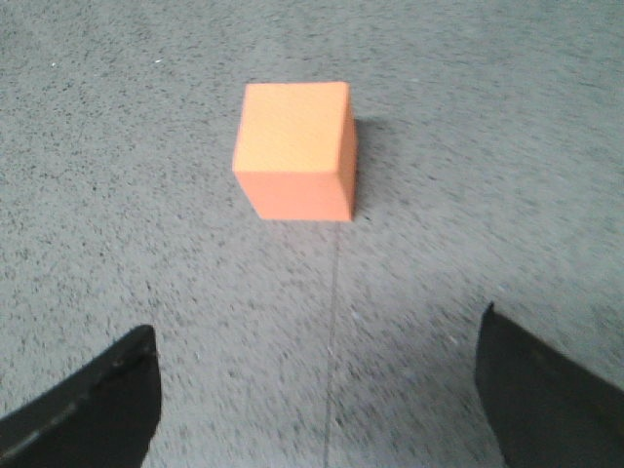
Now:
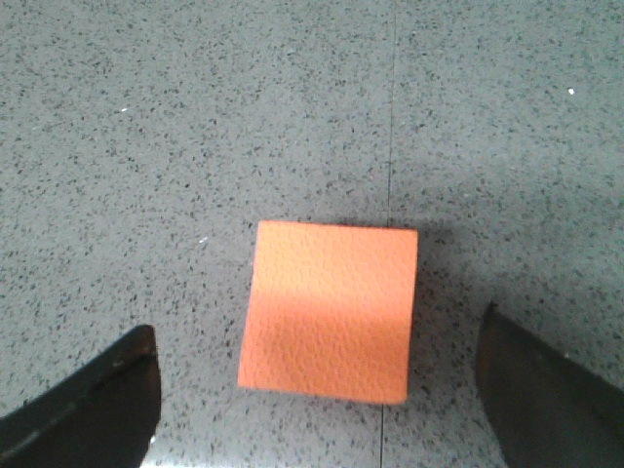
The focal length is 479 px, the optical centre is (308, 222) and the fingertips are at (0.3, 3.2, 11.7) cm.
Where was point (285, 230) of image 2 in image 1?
[262, 90]
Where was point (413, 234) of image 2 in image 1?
[345, 84]
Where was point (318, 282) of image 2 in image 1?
[281, 129]
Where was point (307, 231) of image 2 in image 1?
[276, 90]
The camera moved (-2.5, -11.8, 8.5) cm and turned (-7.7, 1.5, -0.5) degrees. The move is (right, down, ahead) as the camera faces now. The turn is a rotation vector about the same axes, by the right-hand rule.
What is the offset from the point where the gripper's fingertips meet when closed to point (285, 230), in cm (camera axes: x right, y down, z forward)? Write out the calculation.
Match in image 1: (262, 90)
Lens distortion: small
Corrected for the turn = (262, 90) rotated by (7.7, -1.5, 0.5) degrees = (248, 17)
Parallax in y = 17 - 230 = -213 px
Pixels from centre = 17 - 222 = -205 px
Depth = (focal length · move down - pixels from centre · move ahead) / parallax = (479 · (-11.8) - (-205) · 8.5) / (-213) = (-5652.2 - (-1742.5)) / (-213) = -3909.7 / (-213) = 18.4 cm
Right of the camera = (x - centre x) · depth / focal length = (285 - 308) · 18.4 / 479 = -0.9 cm
Down from the camera = (y - centre y) · depth / focal length = (230 - 222) · 18.4 / 479 = 0.3 cm
Offset = (right, down, depth) - fingertips = (-0.9, 0.3, 18.4) - (0.3, 3.2, 11.7) = (-1.2, -2.9, 6.7) cm
If I closed now, would that point be between the fingertips? no
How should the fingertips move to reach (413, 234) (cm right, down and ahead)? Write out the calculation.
Match in image 1: (345, 84)
Lens distortion: small
Corrected for the turn = (345, 84) rotated by (7.7, -1.5, 0.5) degrees = (335, 12)
Parallax in y = 12 - 234 = -222 px
Pixels from centre = 12 - 222 = -210 px
Depth = (focal length · move down - pixels from centre · move ahead) / parallax = (479 · (-11.8) - (-210) · 8.5) / (-222) = (-5652.2 - (-1785)) / (-222) = -3867.2 / (-222) = 17.4 cm
Right of the camera = (x - centre x) · depth / focal length = (413 - 308) · 17.4 / 479 = 3.8 cm
Down from the camera = (y - centre y) · depth / focal length = (234 - 222) · 17.4 / 479 = 0.4 cm
Offset = (right, down, depth) - fingertips = (3.8, 0.4, 17.4) - (0.3, 3.2, 11.7) = (3.5, -2.8, 5.7) cm
If I closed now, would that point be between the fingertips? no
